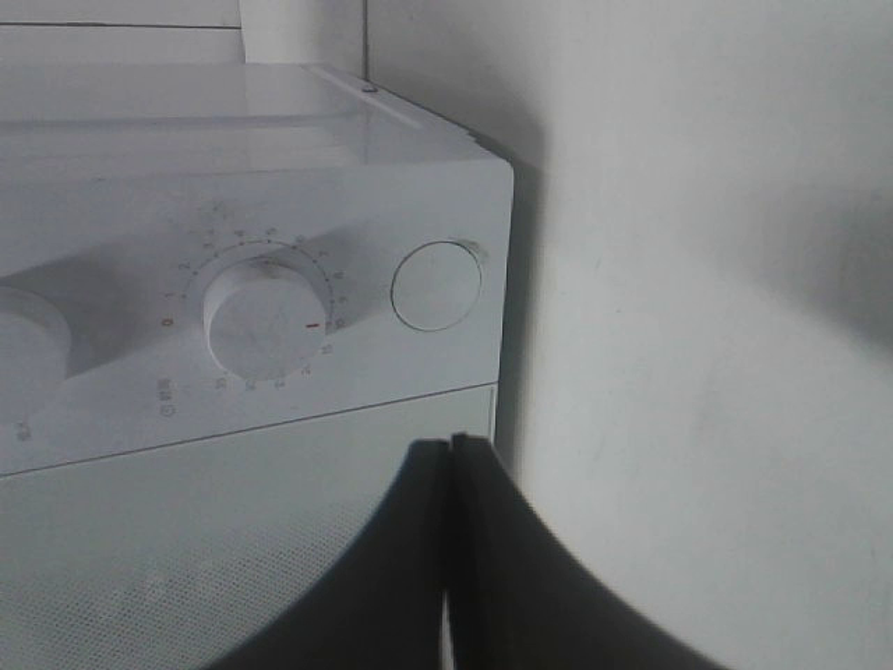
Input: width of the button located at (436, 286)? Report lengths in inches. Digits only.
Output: 1.4
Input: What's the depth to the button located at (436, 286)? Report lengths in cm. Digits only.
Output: 25.4
